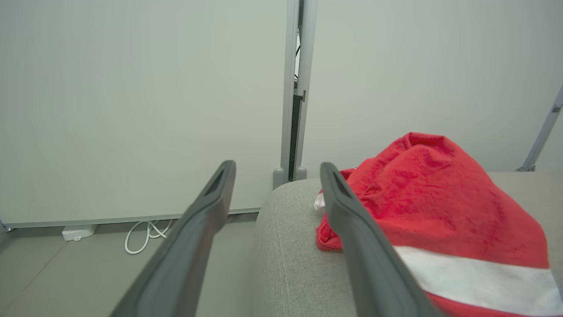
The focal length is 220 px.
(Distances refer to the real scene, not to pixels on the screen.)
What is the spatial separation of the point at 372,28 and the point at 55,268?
1.184m

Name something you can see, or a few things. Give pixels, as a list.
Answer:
- white cable [143,235]

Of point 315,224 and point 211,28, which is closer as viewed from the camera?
point 315,224

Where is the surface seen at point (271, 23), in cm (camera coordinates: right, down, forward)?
(-2.0, -35.2, 55.8)

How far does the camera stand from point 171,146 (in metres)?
0.653

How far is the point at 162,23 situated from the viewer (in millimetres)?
518

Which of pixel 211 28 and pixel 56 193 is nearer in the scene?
pixel 211 28

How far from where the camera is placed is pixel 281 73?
0.617 m

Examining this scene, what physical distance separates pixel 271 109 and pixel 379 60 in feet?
1.181

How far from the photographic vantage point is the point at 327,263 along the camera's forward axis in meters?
0.270

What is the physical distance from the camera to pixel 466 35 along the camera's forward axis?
0.643 meters

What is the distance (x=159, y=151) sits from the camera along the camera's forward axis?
0.653m

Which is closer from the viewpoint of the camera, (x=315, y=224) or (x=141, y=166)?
(x=315, y=224)

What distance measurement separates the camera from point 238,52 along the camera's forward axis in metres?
0.575

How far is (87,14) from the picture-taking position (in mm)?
483

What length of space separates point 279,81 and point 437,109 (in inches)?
22.88

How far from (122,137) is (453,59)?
1059mm

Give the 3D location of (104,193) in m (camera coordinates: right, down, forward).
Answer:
(-0.562, 0.116, 0.681)
